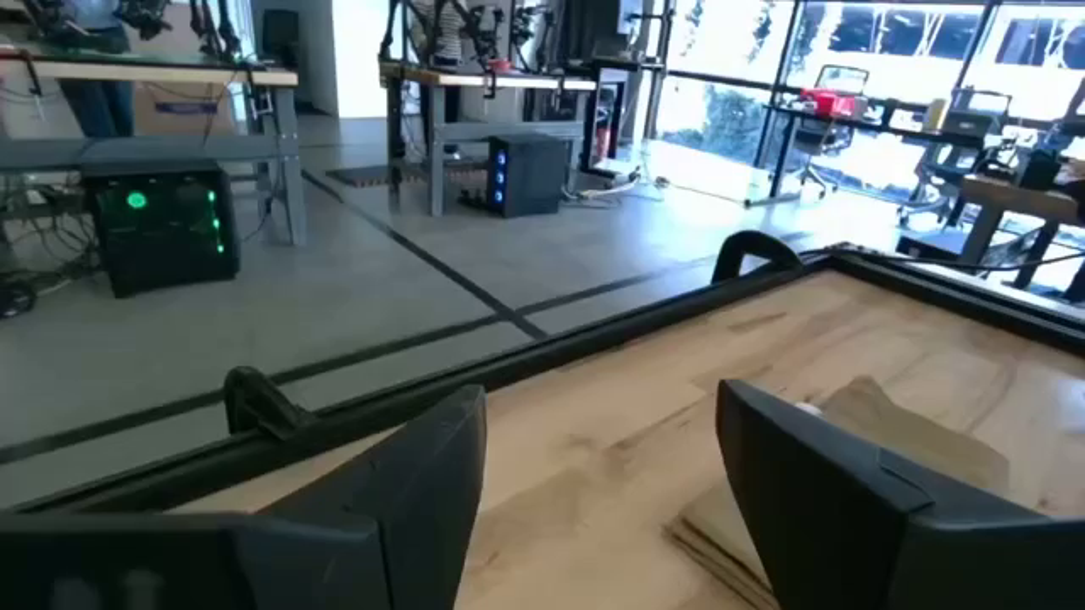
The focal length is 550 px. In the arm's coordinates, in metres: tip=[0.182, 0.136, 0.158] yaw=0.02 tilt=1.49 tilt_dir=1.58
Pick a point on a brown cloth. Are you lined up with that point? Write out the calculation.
Brown cloth: pixel (706, 531)
Going straight down, the gripper lands: below the picture
Error right in the picture ≈ 0.096 m
Error up in the picture ≈ 0.128 m
Picture right, in the arm's axes = (cos(yaw), sin(yaw)) = (cos(0.02), sin(0.02)) = (1.000, 0.020)
Picture up, in the arm's axes = (-sin(yaw), cos(yaw)) = (-0.020, 1.000)
Move = error right × picture right + error up × picture up = 0.096 × (1.000, 0.020) + 0.128 × (-0.020, 1.000) = (0.093, 0.130) m
Target = tip + move = (0.182, 0.136) + (0.093, 0.130) = (0.275, 0.266) m
Distance to move = √(0.093² + 0.130²) = 0.160 m
Lined up (within 0.02 m)? 0.160 ≥ 0.02, so no
